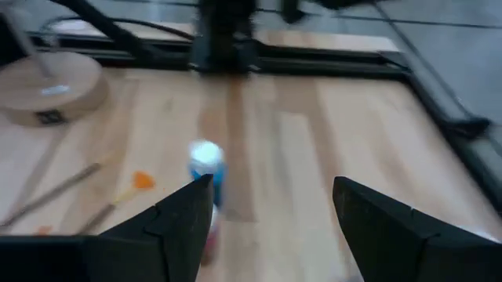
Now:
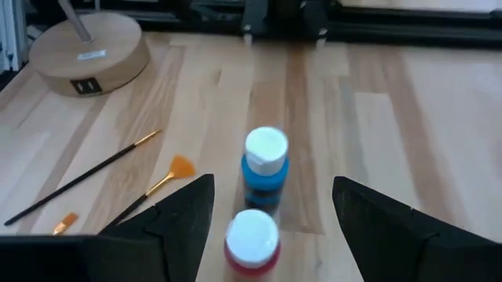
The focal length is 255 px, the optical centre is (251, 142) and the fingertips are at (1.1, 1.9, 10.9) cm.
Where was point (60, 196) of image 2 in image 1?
[30, 213]
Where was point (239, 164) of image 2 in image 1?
[191, 176]
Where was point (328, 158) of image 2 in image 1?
[260, 165]
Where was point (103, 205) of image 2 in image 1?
[74, 216]
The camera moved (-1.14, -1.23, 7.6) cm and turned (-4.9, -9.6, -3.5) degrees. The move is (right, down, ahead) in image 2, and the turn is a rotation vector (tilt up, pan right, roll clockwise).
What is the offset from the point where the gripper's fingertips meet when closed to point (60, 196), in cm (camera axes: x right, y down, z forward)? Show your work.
Same point in image 1: (30, 213)
Lens distortion: small
With the camera's turn undone = (30, 213) rotated by (4.9, 9.6, 3.5) degrees = (96, 173)
Disparity in x = 96 − 60 = 36 px
Pixels from centre = 96 − 251 = -155 px
Depth = (focal length × move right − pixels from centre × move ahead) ÷ disparity = (255 × (-1.14) − (-155) × 7.6) ÷ 36 = (-290.7 − (-1178)) ÷ 36 = 887.3 ÷ 36 = 24.6 cm
Right of the camera ≈ -18.7 cm
Down from the camera ≈ 5.3 cm
Offset = (right, down, depth) − fingertips = (-18.7, 5.3, 24.6) − (1.1, 1.9, 10.9) = (-19.8, 3.4, 13.7) cm
Is that point where the fingertips would close? no
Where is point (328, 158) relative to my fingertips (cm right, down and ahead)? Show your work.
Same point in image 1: (260, 165)
Lens distortion: small
With the camera's turn undone = (260, 165) rotated by (4.9, 9.6, 3.5) degrees = (303, 145)
Disparity in x = 303 − 328 = -25 px
Pixels from centre = 303 − 251 = 52 px
Depth = (focal length × move right − pixels from centre × move ahead) ÷ disparity = (255 × (-1.14) − 52 × 7.6) ÷ (-25) = (-290.7 − 395.2) ÷ (-25) = -685.9 ÷ (-25) = 27.4 cm
Right of the camera = (x − centre x) × depth ÷ focal length = (328 − 251) × 27.4 ÷ 255 = 8.3 cm
Down from the camera = (y − centre y) × depth ÷ focal length = (158 − 142) × 27.4 ÷ 255 = 1.7 cm
Offset = (right, down, depth) − fingertips = (8.3, 1.7, 27.4) − (1.1, 1.9, 10.9) = (7.2, -0.2, 16.5) cm
Is that point where the fingertips would close? no
